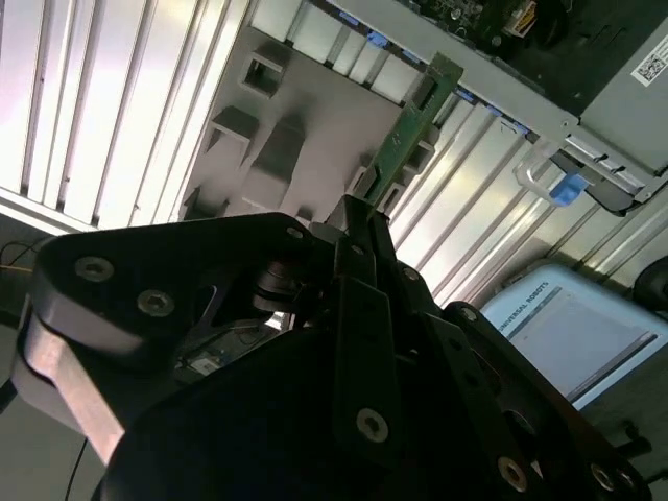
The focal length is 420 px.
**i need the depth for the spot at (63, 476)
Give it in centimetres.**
148.8 cm

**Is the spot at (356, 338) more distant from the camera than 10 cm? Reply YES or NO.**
NO

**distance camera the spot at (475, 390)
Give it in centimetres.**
8.2 cm

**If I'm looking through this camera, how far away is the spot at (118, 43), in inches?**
14.7 in

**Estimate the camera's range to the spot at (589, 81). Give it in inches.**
9.3 in

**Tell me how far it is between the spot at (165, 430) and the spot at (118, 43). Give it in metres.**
0.416 m

